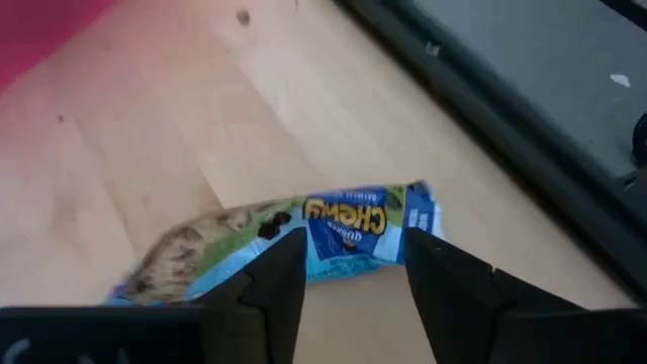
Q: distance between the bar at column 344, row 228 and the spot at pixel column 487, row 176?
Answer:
Around 2.8 inches.
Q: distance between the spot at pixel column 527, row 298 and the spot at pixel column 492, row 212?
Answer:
Around 3.4 inches.
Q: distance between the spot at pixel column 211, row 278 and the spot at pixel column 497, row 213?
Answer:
Around 4.7 inches.
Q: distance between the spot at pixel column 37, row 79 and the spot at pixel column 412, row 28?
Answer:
Around 9.2 inches.
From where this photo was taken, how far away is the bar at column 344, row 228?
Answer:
I'd estimate 4.8 inches.
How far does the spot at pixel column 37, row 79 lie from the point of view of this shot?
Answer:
That's 8.2 inches.
